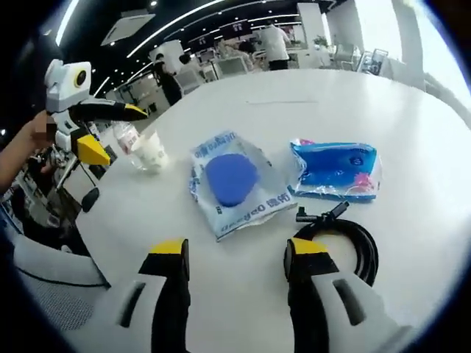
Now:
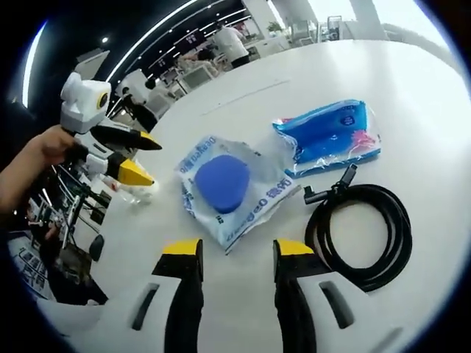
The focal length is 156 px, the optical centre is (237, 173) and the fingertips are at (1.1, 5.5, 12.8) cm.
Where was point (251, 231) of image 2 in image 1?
[245, 228]
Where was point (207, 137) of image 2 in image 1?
[228, 132]
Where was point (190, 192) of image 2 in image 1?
[199, 177]
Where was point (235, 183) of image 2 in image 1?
[241, 183]
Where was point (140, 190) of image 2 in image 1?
[151, 160]
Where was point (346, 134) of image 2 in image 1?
[351, 173]
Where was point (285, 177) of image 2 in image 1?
[286, 192]
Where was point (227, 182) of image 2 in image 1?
[234, 179]
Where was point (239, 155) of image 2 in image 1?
[253, 159]
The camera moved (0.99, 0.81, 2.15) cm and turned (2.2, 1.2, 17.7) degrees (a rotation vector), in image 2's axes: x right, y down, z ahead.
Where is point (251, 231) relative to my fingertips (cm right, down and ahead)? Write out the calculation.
Match in image 1: (245, 228)
Lens distortion: small
Corrected for the turn = (245, 228) rotated by (-2.2, -1.2, -17.7) degrees = (259, 230)
Shift in x = 259 − 251 = 8 px, too small to triangulate
Estimated depth ≈ 16.2 cm
Right of the camera ≈ 1.5 cm
Down from the camera ≈ 6.3 cm
From the fingertips = (right, down, depth) − fingertips = (1.5, 6.3, 16.2) − (1.1, 5.5, 12.8) = (0.4, 0.8, 3.4) cm
Between the fingers? no
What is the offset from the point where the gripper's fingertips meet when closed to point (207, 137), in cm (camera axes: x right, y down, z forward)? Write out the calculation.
Match in image 1: (228, 132)
Lens distortion: small
Corrected for the turn = (228, 132) rotated by (-2.2, -1.2, -17.7) degrees = (214, 143)
Shift in x = 214 − 207 = 7 px, too small to triangulate
Estimated depth ≈ 29.2 cm
Right of the camera ≈ -5.8 cm
Down from the camera ≈ -7.0 cm
From the fingertips = (right, down, depth) − fingertips = (-5.8, -7.0, 29.2) − (1.1, 5.5, 12.8) = (-6.9, -12.5, 16.4) cm
Between the fingers? no
